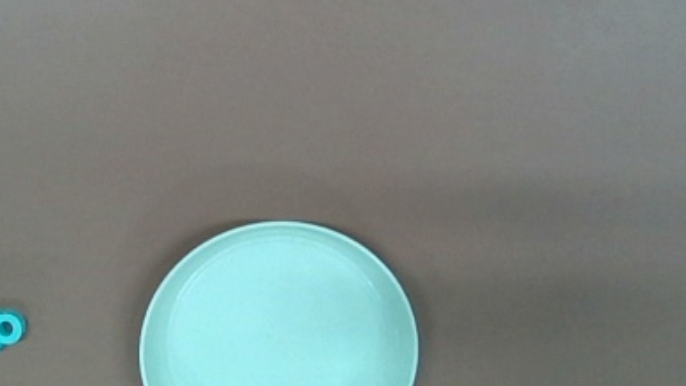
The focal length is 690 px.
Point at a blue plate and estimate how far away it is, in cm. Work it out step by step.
Position in the image: (279, 356)
Opposite edges: (140, 351), (417, 351)
Span in the image = 417 - 140 = 277 px
Real span ≈ 19.8 cm
Distance = focal length * real span / span in the image = 690 * 19.8 / 277 = 49.3 cm
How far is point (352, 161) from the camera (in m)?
0.492
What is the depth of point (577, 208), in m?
0.501
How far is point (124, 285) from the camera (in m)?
0.505
